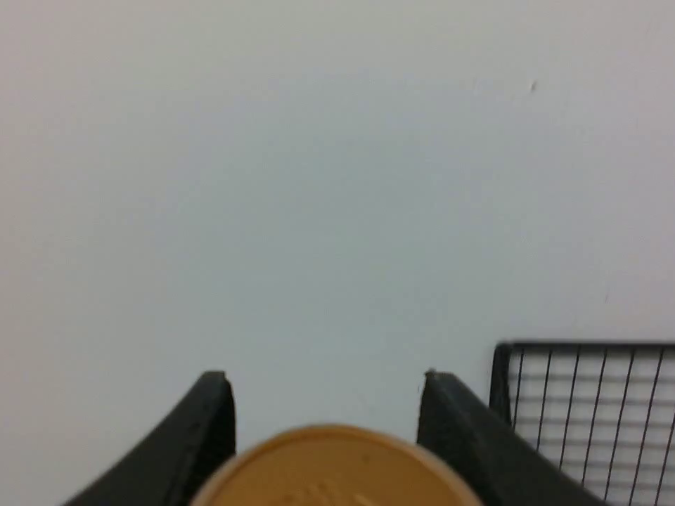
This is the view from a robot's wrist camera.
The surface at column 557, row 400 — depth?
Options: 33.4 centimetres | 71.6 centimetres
33.4 centimetres
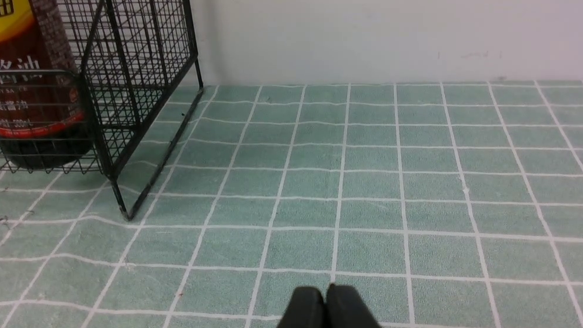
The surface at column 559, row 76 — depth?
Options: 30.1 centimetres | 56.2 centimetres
56.2 centimetres
